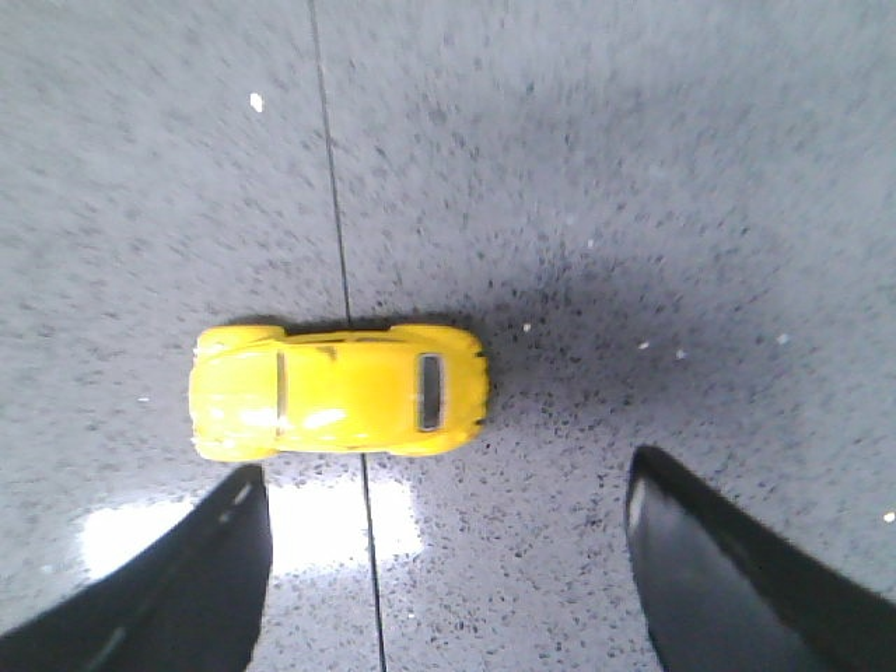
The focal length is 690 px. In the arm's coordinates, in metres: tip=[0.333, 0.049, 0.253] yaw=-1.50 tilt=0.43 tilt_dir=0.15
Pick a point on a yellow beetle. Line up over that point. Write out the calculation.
Yellow beetle: at (402, 391)
Spot straight below the gripper: (473, 434)
Offset right in the picture ≈ -0.023 m
Offset up in the picture ≈ 0.017 m
Picture right, in the arm's axes = (cos(yaw), sin(yaw)) = (cos(-1.50), sin(-1.50)) = (0.071, -0.997)
Picture up, in the arm's axes = (-sin(yaw), cos(yaw)) = (0.997, 0.071)
Move = offset right × picture right + offset up × picture up = -0.023 × (0.071, -0.997) + 0.017 × (0.997, 0.071) = (0.015, 0.024) m
New position = tip + move = (0.333, 0.049) + (0.015, 0.024) = (0.348, 0.073) m
Distance to move = √(0.015² + 0.024²) = 0.028 m
Lined up before moving (within 0.02 m)? 0.028 ≥ 0.02, so no
